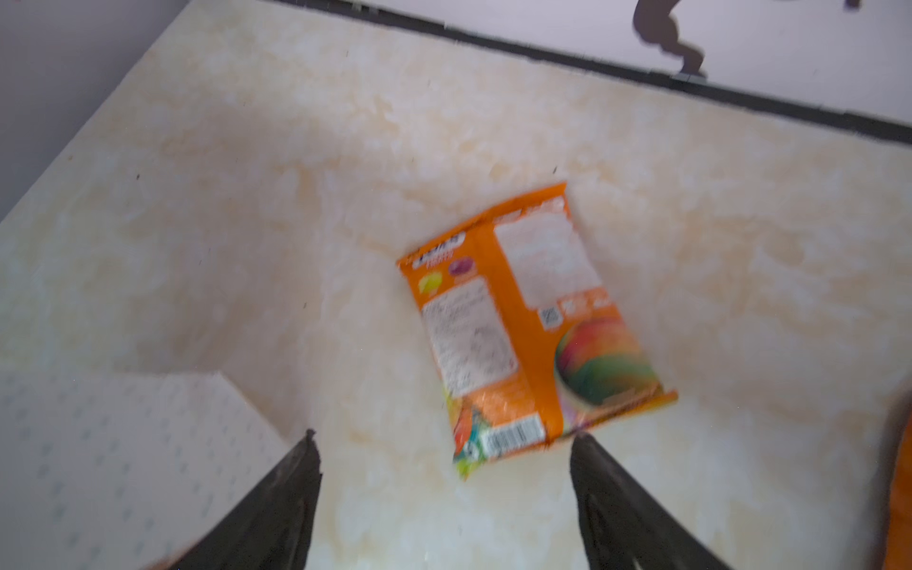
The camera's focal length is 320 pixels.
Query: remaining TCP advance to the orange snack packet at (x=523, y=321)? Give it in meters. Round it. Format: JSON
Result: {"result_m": 0.10}
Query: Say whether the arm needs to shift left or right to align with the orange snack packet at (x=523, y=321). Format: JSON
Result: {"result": "right"}
